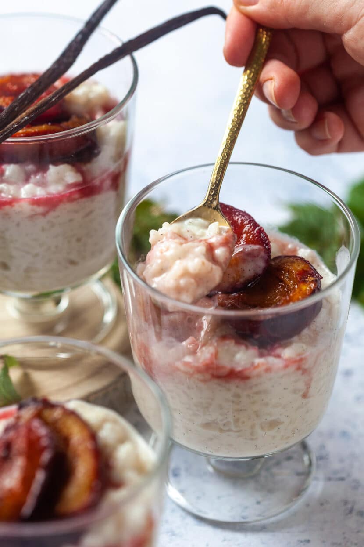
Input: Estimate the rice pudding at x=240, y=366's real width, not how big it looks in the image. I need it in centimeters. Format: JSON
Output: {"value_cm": 7.9}
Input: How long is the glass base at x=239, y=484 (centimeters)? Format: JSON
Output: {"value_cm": 6.1}
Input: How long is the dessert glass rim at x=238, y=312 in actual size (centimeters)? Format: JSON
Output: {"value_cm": 8.2}
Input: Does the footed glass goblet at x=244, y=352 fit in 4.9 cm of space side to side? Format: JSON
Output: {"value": false}
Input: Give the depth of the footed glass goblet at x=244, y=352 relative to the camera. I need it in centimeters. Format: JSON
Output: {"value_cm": 35.1}
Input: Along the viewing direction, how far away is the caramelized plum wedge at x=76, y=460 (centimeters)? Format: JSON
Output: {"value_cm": 29.6}
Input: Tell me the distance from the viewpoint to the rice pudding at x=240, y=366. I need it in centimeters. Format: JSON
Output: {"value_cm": 35.1}
